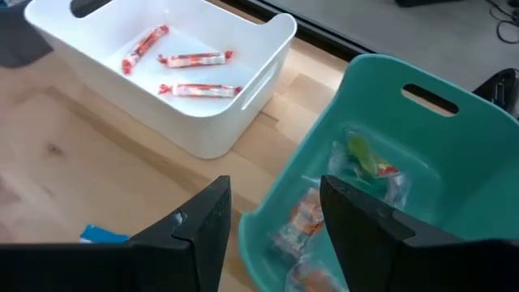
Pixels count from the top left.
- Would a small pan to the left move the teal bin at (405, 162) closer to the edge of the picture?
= yes
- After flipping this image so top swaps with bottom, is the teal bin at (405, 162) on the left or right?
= right
